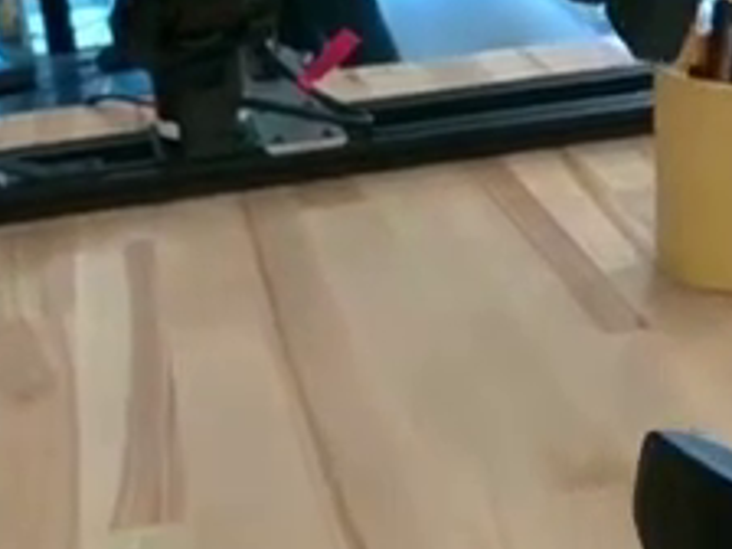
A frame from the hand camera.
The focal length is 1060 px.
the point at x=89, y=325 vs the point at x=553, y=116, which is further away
point at x=553, y=116
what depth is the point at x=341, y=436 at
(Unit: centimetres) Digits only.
44.1
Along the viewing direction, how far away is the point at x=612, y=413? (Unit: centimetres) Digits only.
45.4
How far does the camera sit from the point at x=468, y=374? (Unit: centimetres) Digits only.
48.0
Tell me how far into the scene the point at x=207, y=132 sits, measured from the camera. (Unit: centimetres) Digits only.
64.2
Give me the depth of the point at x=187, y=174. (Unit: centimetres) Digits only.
63.8
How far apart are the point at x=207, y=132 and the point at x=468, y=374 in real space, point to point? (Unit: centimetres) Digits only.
25.2
